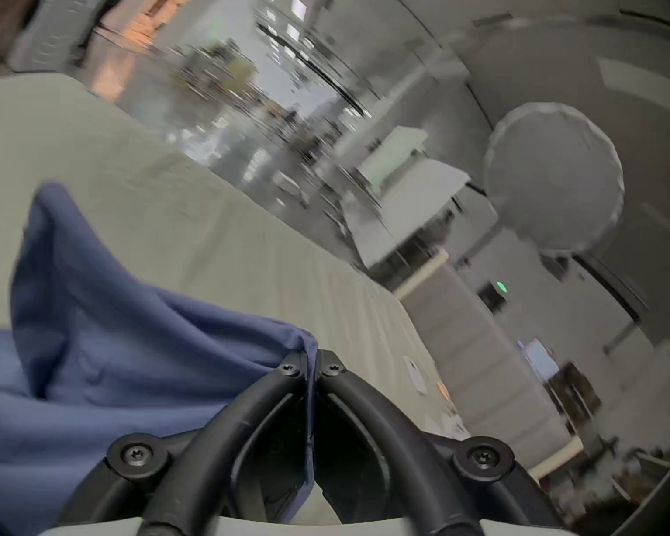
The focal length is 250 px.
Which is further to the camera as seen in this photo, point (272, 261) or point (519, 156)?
point (519, 156)

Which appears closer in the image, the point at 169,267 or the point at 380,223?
the point at 169,267

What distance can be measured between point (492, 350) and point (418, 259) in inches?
139.52

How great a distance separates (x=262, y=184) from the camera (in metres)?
2.803

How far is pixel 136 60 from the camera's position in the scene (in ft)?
8.149

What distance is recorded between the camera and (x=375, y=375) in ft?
2.111

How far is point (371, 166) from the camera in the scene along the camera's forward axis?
422.7 centimetres

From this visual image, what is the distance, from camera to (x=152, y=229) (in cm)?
39.5

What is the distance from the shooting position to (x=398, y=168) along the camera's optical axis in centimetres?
402.0

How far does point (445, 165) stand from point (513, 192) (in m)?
2.220

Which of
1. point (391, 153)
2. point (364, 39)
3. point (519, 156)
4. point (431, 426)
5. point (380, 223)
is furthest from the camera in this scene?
point (364, 39)

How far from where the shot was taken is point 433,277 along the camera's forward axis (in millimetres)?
1280

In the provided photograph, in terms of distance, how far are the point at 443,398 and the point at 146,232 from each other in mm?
1098

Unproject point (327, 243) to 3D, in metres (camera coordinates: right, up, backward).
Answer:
(-0.083, 0.279, -2.879)

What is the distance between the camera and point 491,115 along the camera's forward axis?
5558 mm

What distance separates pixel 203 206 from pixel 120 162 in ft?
0.849

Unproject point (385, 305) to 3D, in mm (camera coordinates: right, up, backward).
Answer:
(236, -176, -1142)

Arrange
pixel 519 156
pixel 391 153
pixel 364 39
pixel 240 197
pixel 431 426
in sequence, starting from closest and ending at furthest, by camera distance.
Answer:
1. pixel 431 426
2. pixel 240 197
3. pixel 519 156
4. pixel 391 153
5. pixel 364 39

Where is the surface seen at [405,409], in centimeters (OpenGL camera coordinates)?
(20.3, -40.3, -62.1)

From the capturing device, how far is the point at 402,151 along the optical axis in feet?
12.267

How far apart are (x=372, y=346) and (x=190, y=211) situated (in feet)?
2.140

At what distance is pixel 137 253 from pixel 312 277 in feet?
1.778
